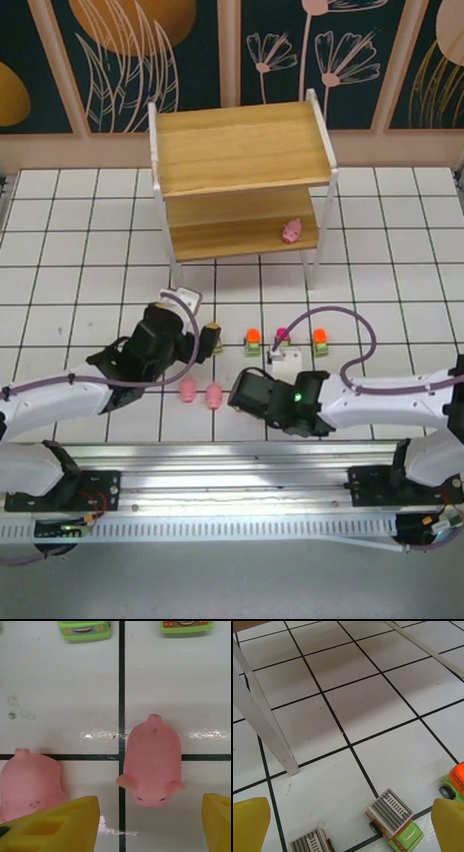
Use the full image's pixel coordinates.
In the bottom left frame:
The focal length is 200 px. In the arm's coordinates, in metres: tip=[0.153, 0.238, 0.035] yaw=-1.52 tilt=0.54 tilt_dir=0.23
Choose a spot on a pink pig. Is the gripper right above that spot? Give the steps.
Pink pig: pixel (152, 760)
Going straight down, the gripper lands at: (151, 802)
Error right in the picture ≈ 0.001 m
Error up in the picture ≈ 0.021 m
Picture right, in the arm's axes = (cos(yaw), sin(yaw)) = (cos(-1.52), sin(-1.52)) = (0.051, -0.999)
Picture up, in the arm's axes = (-sin(yaw), cos(yaw)) = (0.999, 0.051)
Move = error right * picture right + error up * picture up = 0.001 * (0.051, -0.999) + 0.021 * (0.999, 0.051) = (0.021, 0.000) m
New position = tip + move = (0.153, 0.238) + (0.021, 0.000) = (0.174, 0.238) m
Length of the move = sqrt(0.021^2 + 0.000^2) = 0.021 m
Lined up (within 0.02 m)? 0.021 >= 0.02, so no
